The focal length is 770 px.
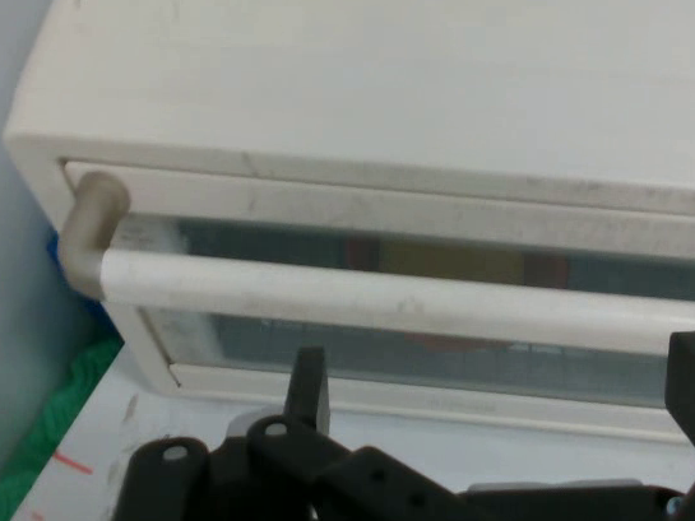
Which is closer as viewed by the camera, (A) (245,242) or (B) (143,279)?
(B) (143,279)

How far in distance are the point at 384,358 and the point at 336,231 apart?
16.6 cm

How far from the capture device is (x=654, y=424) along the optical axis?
0.521m

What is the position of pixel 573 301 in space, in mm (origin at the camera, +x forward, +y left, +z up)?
(299, -88, -16)

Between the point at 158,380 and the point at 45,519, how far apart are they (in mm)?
126

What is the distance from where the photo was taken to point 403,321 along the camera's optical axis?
0.296m

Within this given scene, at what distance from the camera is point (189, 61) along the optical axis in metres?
0.330

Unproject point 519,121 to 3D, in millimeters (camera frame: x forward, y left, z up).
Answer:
(308, -69, 56)

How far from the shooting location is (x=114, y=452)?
1.891 feet

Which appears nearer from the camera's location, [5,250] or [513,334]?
[513,334]

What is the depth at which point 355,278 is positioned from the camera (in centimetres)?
29.6

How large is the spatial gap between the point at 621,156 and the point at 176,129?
175mm

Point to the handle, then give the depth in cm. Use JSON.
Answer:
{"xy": [402, 299], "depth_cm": 29.2}

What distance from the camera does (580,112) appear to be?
31.0 cm

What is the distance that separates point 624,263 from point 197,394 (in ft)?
1.086

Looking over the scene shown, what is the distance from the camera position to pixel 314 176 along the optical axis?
31.0 centimetres

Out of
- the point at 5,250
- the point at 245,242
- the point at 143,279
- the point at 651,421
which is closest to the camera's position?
the point at 143,279

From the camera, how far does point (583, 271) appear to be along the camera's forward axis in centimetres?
36.0
